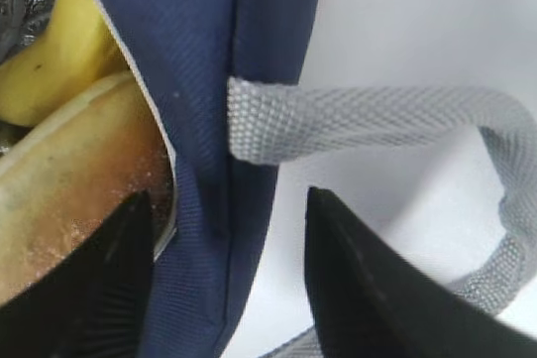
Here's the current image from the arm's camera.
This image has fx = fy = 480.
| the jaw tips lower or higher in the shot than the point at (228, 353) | higher |
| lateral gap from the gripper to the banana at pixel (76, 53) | left 60mm |
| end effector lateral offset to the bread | left 70mm |
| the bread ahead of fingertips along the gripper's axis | 37mm |
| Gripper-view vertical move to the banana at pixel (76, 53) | up |
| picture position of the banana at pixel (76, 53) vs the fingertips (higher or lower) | higher |
